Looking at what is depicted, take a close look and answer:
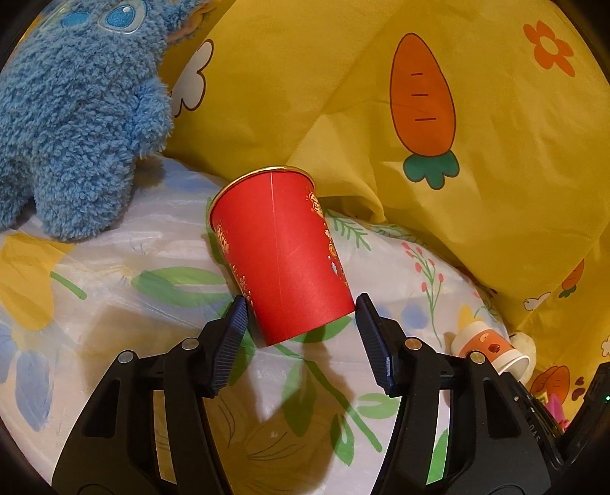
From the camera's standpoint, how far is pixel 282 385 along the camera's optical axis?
0.364 feet

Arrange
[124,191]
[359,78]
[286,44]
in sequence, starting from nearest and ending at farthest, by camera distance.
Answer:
[286,44]
[124,191]
[359,78]

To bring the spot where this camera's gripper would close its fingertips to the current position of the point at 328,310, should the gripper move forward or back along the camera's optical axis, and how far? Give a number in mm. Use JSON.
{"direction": "back", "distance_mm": 32}

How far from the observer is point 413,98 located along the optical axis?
174 millimetres

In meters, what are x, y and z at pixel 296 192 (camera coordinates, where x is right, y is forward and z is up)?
(-0.003, 0.117, 0.026)

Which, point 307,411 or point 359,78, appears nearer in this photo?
point 307,411

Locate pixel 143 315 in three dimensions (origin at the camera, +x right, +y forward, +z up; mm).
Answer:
(-80, 93, -37)

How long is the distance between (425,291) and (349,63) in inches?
8.74

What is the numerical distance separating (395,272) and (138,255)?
0.701 feet

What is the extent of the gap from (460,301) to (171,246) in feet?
1.085

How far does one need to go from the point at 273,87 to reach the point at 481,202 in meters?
0.250

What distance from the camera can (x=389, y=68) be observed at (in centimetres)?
14.8

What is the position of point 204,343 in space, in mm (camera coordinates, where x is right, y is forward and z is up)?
(-35, 74, -37)

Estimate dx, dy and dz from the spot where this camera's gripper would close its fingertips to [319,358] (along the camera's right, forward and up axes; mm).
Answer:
(11, 2, -38)

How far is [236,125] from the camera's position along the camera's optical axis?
0.130m

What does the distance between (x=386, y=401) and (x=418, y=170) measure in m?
0.229

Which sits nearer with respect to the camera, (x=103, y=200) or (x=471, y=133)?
(x=103, y=200)

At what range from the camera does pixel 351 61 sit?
9.0 cm

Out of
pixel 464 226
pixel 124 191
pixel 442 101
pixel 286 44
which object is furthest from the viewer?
pixel 464 226

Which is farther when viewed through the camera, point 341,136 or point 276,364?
point 341,136

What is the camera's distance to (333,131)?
0.160 meters

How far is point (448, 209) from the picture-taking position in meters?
0.234

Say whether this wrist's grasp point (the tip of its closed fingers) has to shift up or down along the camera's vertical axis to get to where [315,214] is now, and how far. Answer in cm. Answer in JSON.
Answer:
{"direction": "up", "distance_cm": 4.9}

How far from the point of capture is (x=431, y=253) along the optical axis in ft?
0.883

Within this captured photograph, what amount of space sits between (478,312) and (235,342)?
1.095 feet

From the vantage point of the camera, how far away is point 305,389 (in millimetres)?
115

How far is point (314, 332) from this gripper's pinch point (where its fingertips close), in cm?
2.9
